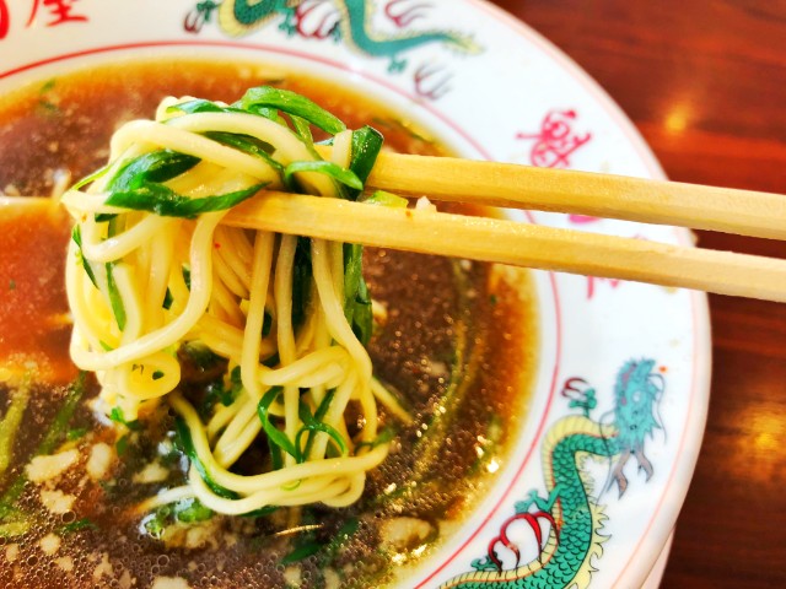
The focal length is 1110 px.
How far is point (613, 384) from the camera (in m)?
0.228
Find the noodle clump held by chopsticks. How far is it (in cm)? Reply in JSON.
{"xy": [232, 297], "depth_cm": 19.8}
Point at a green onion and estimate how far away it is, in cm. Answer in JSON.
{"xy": [177, 201], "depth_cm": 17.4}
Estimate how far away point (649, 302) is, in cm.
23.3
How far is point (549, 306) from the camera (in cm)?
25.0
